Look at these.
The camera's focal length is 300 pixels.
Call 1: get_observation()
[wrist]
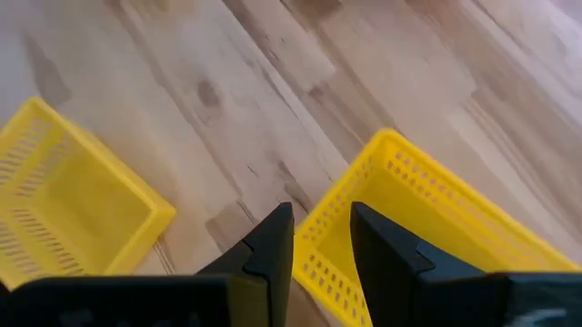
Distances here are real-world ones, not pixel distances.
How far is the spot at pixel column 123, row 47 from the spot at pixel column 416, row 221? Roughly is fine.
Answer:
approximately 33 cm
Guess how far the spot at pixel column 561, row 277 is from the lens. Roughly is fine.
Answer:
approximately 4 cm
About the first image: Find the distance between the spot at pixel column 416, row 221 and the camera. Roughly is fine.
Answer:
approximately 23 cm
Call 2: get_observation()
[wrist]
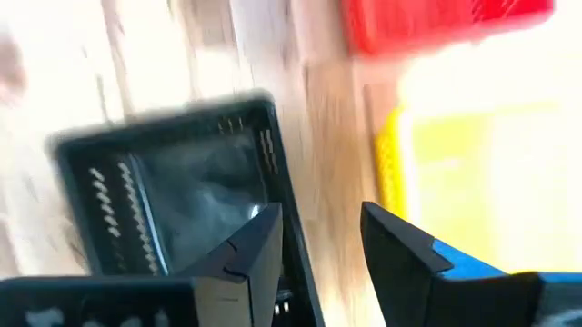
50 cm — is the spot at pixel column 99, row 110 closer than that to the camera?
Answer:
yes
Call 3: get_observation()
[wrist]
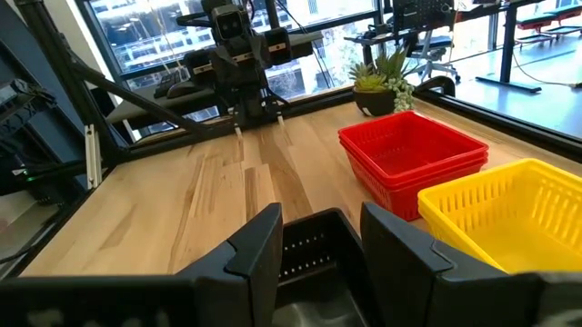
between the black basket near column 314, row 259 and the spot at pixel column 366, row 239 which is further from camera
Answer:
the black basket near column 314, row 259
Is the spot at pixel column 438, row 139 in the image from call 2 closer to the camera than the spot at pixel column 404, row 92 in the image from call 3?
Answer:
yes
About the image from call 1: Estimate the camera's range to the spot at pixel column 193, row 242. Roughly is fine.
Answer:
approximately 26 cm
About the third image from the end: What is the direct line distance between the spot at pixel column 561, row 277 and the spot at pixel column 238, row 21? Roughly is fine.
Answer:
approximately 31 cm
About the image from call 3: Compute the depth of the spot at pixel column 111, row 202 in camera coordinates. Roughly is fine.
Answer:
approximately 52 cm
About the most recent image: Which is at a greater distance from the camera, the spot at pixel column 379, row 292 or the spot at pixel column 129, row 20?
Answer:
the spot at pixel column 129, row 20
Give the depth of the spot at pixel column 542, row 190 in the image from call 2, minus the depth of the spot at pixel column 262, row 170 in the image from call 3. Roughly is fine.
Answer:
-26 cm
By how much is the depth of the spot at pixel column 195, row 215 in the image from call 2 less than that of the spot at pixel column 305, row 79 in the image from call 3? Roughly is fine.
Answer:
314 cm
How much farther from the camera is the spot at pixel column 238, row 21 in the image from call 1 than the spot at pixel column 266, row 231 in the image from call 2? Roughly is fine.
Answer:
21 cm
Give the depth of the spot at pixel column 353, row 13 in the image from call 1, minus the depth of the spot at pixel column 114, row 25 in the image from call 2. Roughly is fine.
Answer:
8 cm
